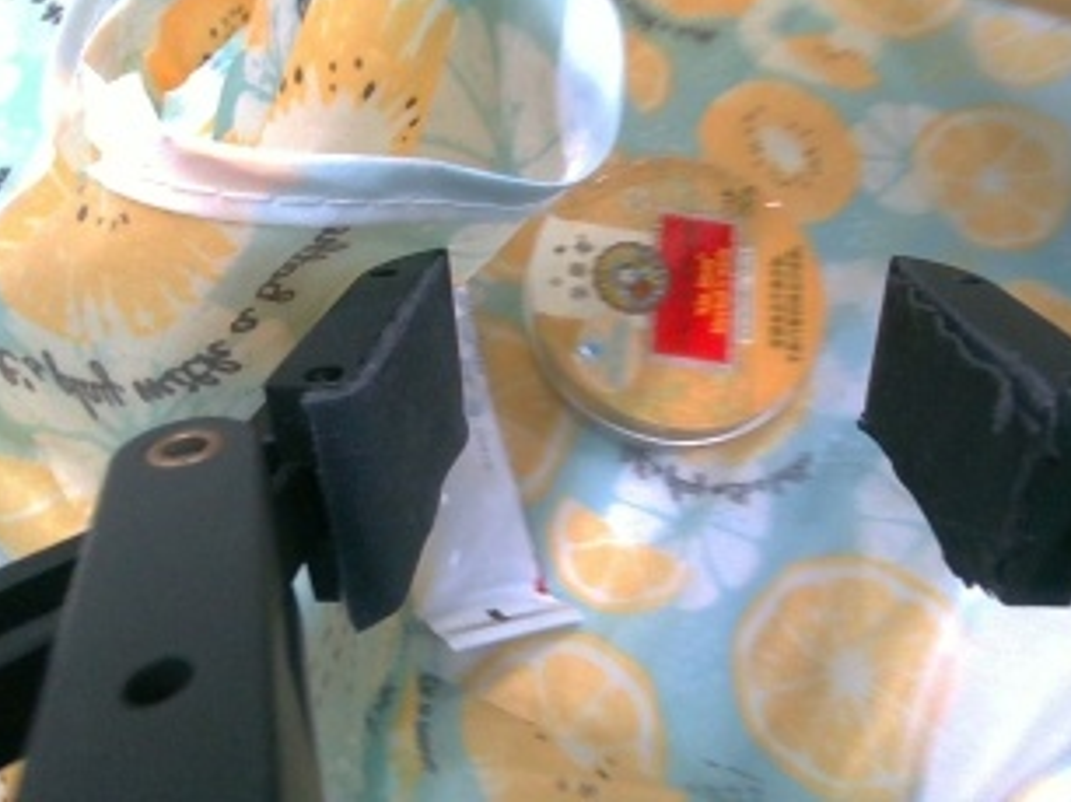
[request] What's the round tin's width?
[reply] Approximately 2.8 inches.
